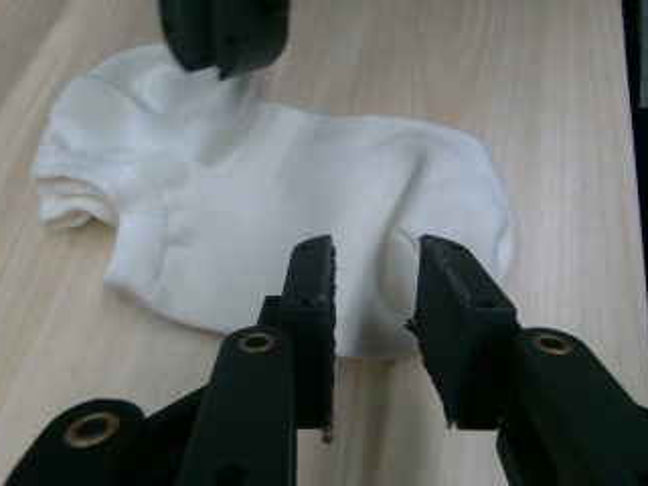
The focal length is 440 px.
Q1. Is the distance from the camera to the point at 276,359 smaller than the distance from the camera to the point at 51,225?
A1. yes

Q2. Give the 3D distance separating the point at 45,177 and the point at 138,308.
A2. around 2.1 inches

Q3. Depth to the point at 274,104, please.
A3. around 6.7 inches

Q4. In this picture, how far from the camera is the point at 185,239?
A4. around 6.0 inches

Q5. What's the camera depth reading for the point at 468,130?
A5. around 6.4 inches

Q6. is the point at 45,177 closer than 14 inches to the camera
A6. yes

